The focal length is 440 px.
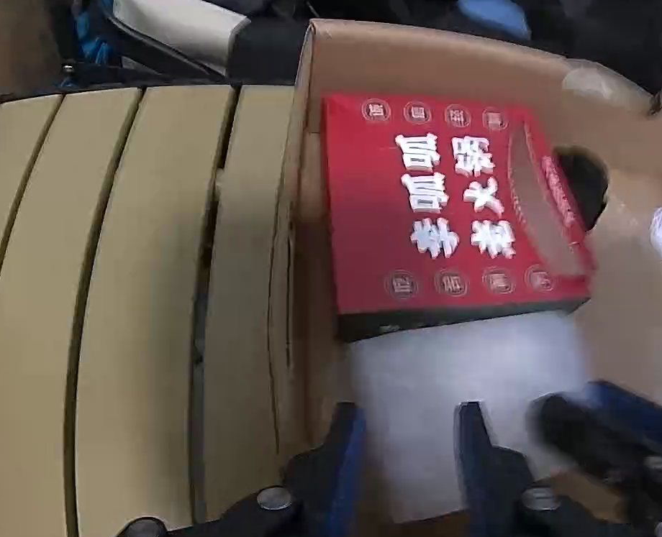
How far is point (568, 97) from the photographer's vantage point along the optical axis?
184 millimetres

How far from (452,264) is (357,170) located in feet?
0.167

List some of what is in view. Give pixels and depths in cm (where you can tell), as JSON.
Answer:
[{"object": "red box", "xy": [449, 212], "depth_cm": 16.5}, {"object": "clear plastic tub", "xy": [470, 392]}]

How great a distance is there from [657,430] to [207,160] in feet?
0.707

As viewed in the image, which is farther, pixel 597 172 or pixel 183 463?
pixel 597 172

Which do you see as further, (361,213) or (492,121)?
(492,121)

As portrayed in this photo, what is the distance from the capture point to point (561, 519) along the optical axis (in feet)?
0.189

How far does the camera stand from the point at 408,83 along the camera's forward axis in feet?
0.598

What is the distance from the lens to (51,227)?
0.611 ft

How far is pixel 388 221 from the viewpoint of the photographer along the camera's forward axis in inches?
6.25

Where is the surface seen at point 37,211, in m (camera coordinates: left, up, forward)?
(0.152, 0.031, 0.189)

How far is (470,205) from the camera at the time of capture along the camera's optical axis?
0.167 metres

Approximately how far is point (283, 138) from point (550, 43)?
351 mm

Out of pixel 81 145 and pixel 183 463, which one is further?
pixel 81 145

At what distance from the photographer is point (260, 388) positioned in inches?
6.53

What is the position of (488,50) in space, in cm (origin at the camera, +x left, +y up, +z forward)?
(-6.4, 9.6, 16.7)

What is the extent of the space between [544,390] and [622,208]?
15.3 centimetres

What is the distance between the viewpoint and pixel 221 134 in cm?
21.7
